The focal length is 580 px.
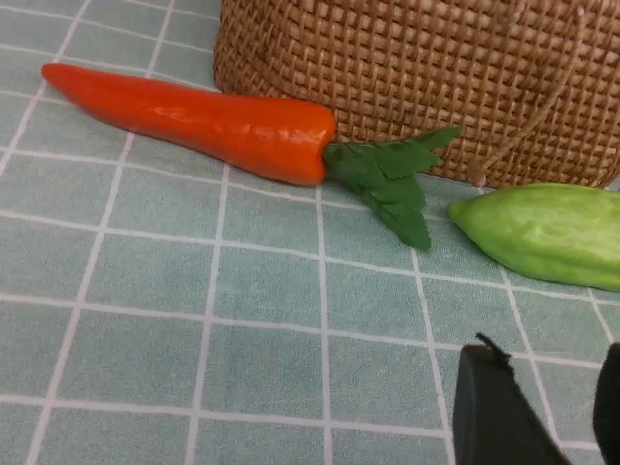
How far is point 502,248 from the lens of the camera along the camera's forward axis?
0.918ft

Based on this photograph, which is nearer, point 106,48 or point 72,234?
point 72,234

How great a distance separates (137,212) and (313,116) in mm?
93

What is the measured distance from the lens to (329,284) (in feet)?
0.879

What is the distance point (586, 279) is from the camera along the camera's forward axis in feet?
0.934

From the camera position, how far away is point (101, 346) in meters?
0.218

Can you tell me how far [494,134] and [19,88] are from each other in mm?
244

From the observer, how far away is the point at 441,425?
0.756 feet

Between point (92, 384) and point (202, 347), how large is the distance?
41 mm

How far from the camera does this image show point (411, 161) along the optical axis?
0.923ft

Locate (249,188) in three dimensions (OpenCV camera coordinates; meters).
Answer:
(-0.031, -0.022, 0.300)

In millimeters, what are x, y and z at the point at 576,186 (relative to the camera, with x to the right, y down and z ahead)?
(130, -22, 282)

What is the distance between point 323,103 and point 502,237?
0.108 m

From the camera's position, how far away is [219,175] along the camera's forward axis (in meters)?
0.301

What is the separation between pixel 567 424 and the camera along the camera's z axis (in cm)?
24.3

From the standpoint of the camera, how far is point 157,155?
29.9cm

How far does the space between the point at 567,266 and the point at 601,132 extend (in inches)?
2.68

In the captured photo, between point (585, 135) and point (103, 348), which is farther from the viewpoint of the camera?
point (585, 135)

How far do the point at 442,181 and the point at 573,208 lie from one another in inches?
2.71

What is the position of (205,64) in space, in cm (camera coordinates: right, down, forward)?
(-6.4, -10.2, 35.9)

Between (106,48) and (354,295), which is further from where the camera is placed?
(106,48)
